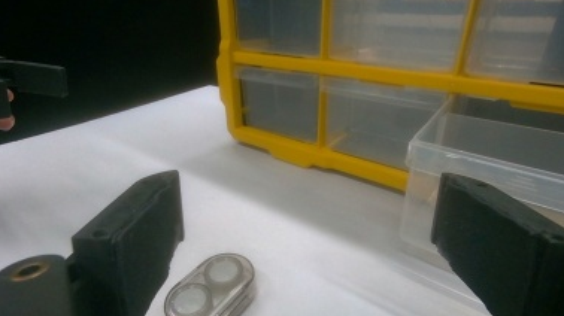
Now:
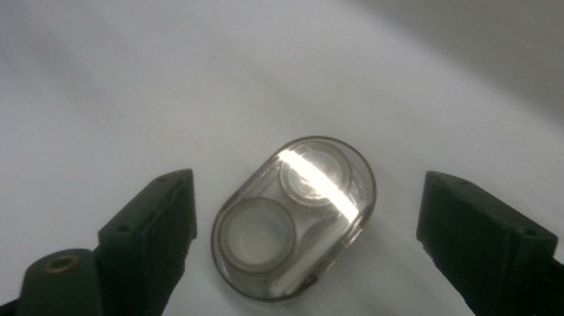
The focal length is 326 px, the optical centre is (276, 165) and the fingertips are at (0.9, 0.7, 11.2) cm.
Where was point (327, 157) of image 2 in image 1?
[231, 263]
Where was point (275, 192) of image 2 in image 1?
[202, 281]
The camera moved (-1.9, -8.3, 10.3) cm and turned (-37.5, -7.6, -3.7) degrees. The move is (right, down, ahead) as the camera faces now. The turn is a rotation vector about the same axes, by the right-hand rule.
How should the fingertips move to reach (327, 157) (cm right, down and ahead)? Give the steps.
In image 1: (231, 263)
Lens distortion: small
With the camera's turn undone = (231, 263) rotated by (37.5, 7.6, 3.7) degrees = (276, 40)
Disparity in y = 40 − 157 = -117 px
Pixels from centre = 40 − 165 = -125 px
Depth = (focal length × move down − pixels from centre × move ahead) ÷ disparity = (326 × (-8.3) − (-125) × 10.3) ÷ (-117) = (-2705.8 − (-1287.5)) ÷ (-117) = -1418.3 ÷ (-117) = 12.1 cm
Right of the camera = (x − centre x) × depth ÷ focal length = (327 − 276) × 12.1 ÷ 326 = 1.9 cm
Down from the camera = (y − centre y) × depth ÷ focal length = (157 − 165) × 12.1 ÷ 326 = -0.3 cm
Offset = (right, down, depth) − fingertips = (1.9, -0.3, 12.1) − (0.9, 0.7, 11.2) = (1.0, -1.0, 0.9) cm
Is that point where the fingertips would close? maybe
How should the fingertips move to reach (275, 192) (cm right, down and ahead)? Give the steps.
In image 1: (202, 281)
Lens distortion: small
With the camera's turn undone = (202, 281) rotated by (37.5, 7.6, 3.7) degrees = (248, 56)
Disparity in y = 56 − 192 = -136 px
Pixels from centre = 56 − 165 = -109 px
Depth = (focal length × move down − pixels from centre × move ahead) ÷ disparity = (326 × (-8.3) − (-109) × 10.3) ÷ (-136) = (-2705.8 − (-1122.7)) ÷ (-136) = -1583.1 ÷ (-136) = 11.6 cm
Right of the camera = (x − centre x) × depth ÷ focal length = (275 − 276) × 11.6 ÷ 326 = 0.0 cm
Down from the camera = (y − centre y) × depth ÷ focal length = (192 − 165) × 11.6 ÷ 326 = 1.0 cm
Offset = (right, down, depth) − fingertips = (0.0, 1.0, 11.6) − (0.9, 0.7, 11.2) = (-0.9, 0.3, 0.4) cm
Is that point where the fingertips would close? yes
